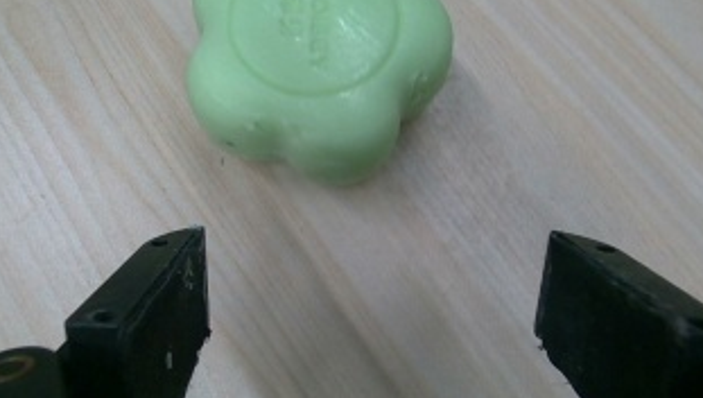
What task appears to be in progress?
Apparently reaching to grasp the green object.
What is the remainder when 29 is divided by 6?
The remainder when 29 is divided by 6 is 5.
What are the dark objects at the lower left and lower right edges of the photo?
They appear to be the two fingers of the gripper.
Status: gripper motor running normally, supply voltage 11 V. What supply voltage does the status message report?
11 V.
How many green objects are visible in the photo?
One green object.
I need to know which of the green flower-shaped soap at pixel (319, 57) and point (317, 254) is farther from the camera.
point (317, 254)
